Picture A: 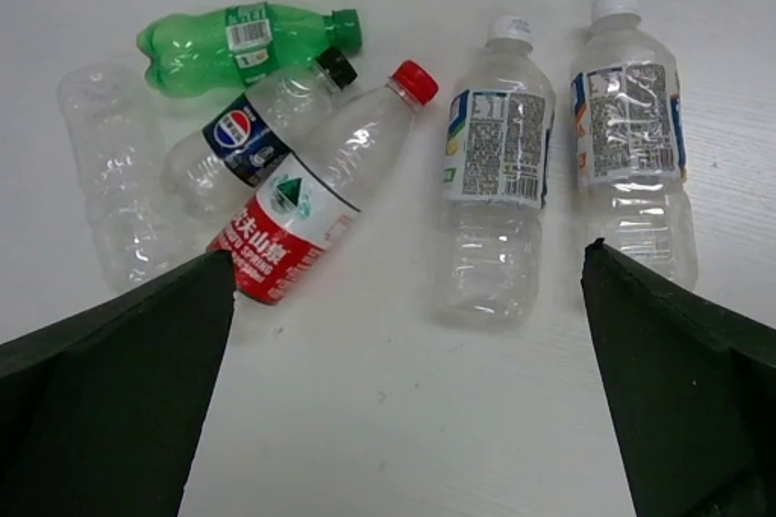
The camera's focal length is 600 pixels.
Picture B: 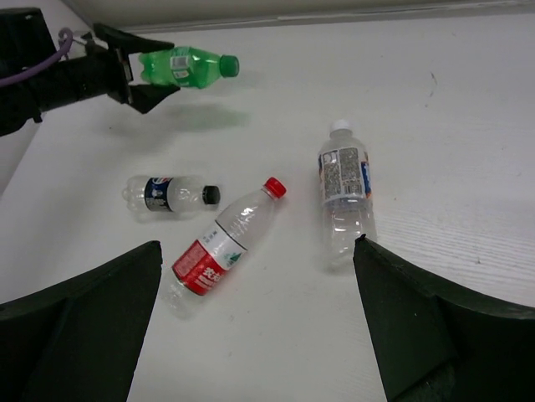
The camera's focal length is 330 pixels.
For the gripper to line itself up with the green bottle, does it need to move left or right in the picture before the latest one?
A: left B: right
A: left
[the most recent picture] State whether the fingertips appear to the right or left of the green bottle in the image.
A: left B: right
B: right
